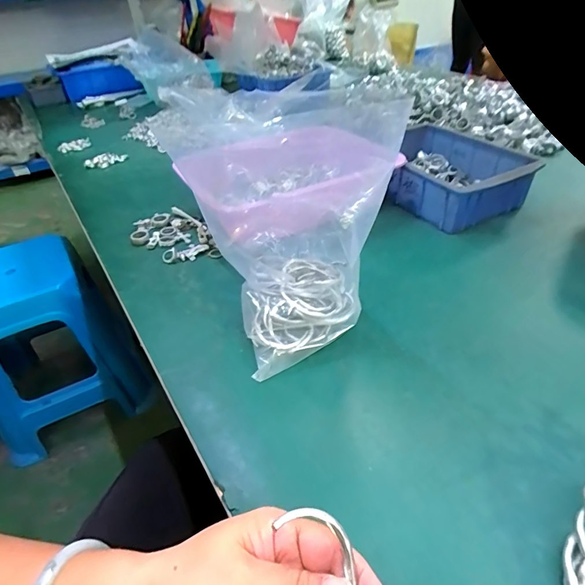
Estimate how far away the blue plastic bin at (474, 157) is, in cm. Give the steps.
Endpoints: (400, 148), (529, 188)
Physical size ~ 21.8 cm
Size in pixels = sqrt((529 - 400)**2 + (188 - 148)**2) = 135 px
Focal length ~ 400 px
Depth = focal length * physical size / size in pixels = 400 * 21.8 / 135 = 64.6 cm
